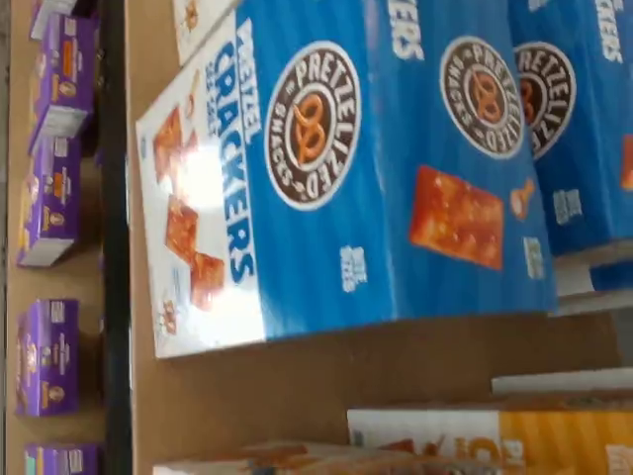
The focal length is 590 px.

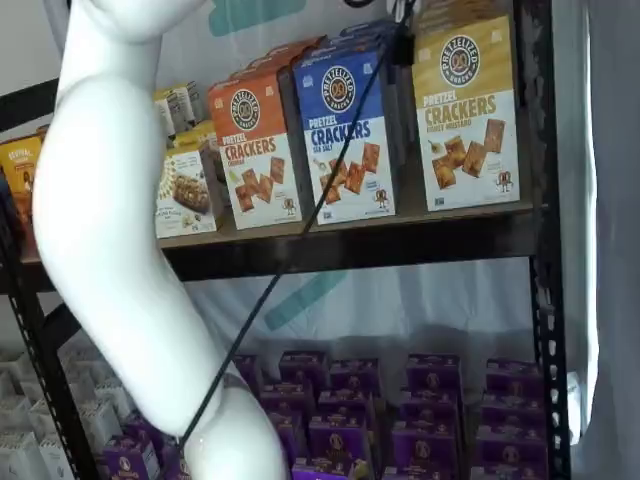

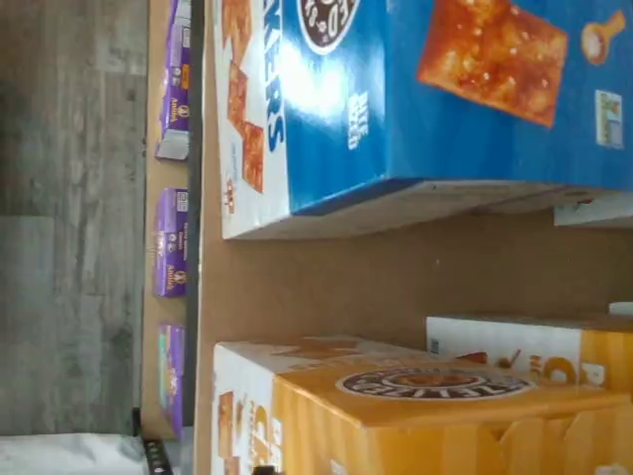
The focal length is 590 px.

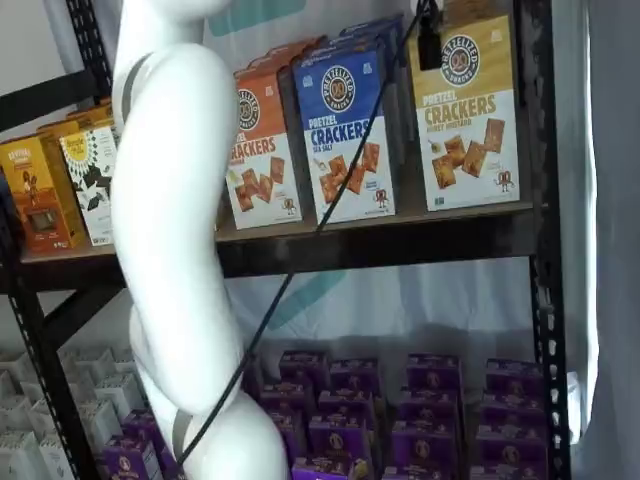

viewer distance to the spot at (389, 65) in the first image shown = 17.9 cm
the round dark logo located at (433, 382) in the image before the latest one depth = 16.3 cm
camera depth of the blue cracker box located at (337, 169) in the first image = 19.0 cm
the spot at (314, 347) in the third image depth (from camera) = 26.7 cm
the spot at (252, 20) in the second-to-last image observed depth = 24.3 cm
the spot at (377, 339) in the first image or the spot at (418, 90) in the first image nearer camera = The spot at (418, 90) in the first image
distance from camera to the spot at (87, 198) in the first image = 98.0 cm
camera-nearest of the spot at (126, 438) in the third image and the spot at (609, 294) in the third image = The spot at (609, 294) in the third image
